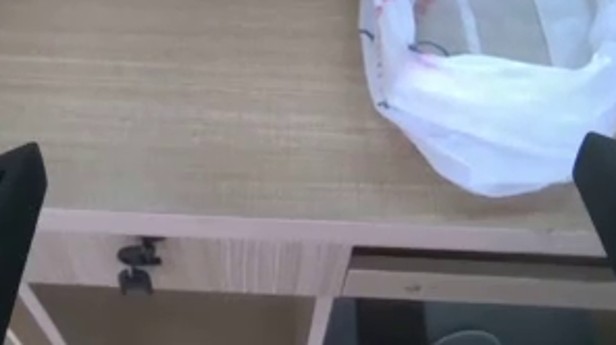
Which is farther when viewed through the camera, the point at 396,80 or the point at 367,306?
the point at 367,306

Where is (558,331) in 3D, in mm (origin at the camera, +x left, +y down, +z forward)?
(-406, 262, 1170)

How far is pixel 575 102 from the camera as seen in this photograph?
411 mm

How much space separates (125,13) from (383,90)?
8.64 inches

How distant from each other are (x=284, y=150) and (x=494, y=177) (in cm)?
13.4

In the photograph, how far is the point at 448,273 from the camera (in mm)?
533

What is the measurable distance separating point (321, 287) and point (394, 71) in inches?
8.01

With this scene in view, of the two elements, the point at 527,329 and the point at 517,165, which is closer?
the point at 517,165

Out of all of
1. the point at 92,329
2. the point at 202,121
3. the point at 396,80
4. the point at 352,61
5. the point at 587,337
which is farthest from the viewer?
the point at 587,337

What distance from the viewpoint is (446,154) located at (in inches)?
16.93

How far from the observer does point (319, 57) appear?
51.8 centimetres

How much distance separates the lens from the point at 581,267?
1.758 ft

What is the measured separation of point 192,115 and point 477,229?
20.2 centimetres

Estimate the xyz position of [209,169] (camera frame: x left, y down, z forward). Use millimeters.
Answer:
(66, -1, 450)

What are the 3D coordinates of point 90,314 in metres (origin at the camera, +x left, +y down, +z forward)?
(0.263, 0.172, 0.807)

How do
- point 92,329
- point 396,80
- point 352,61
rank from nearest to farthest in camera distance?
point 396,80
point 352,61
point 92,329

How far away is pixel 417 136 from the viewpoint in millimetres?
438

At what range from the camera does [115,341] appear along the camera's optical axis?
0.938 metres

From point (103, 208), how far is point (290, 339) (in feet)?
2.042

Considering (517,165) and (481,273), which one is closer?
(517,165)

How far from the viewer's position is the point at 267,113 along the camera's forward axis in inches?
18.98

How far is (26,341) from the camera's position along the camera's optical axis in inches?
30.78

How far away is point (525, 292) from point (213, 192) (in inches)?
10.69
